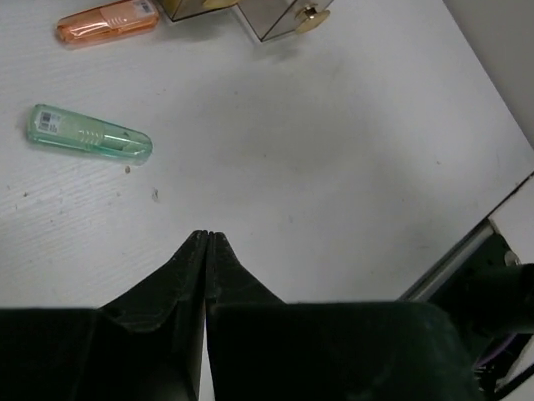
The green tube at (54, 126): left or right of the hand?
left
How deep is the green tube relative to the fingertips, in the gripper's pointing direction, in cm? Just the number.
11.9
